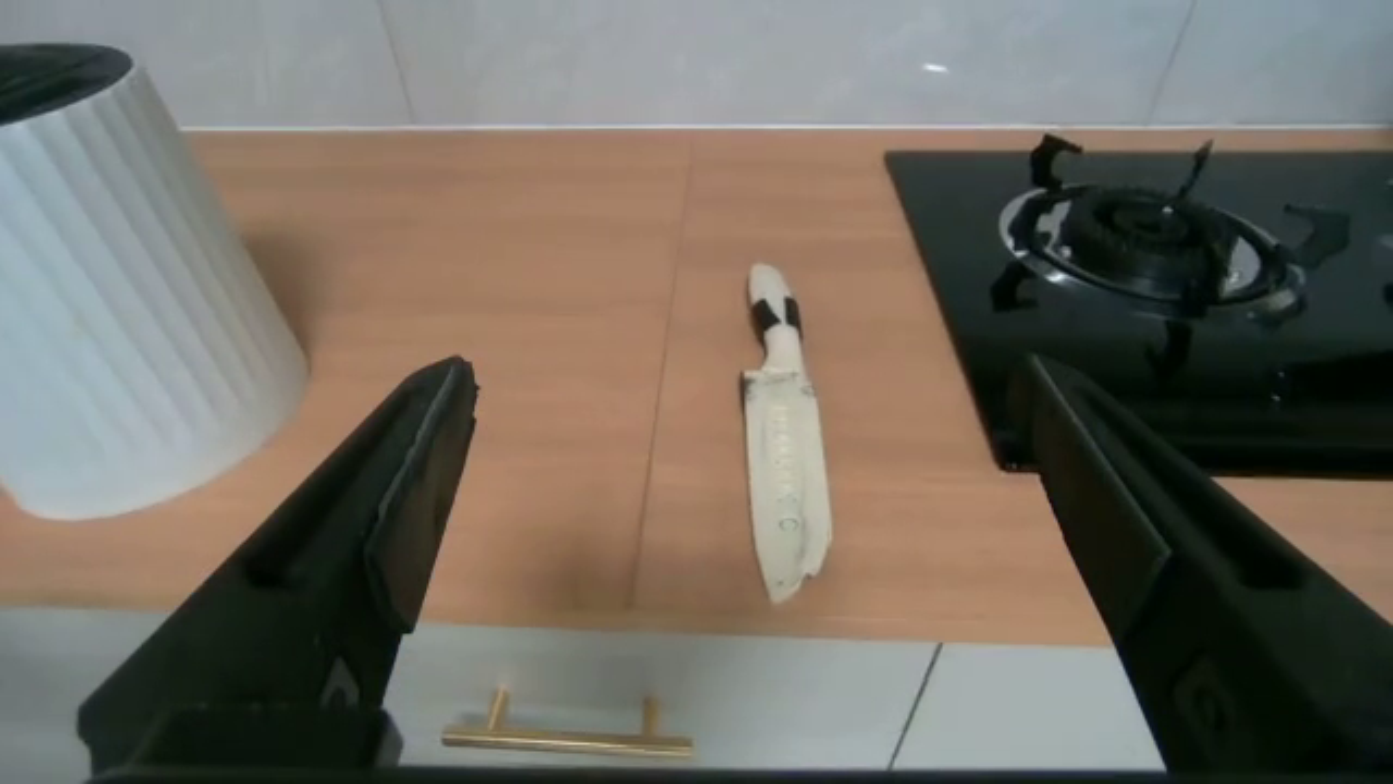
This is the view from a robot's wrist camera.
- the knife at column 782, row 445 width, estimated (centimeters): 4.2
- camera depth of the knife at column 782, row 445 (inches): 15.3
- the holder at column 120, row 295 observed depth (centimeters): 32.5
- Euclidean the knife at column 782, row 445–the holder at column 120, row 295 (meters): 0.327
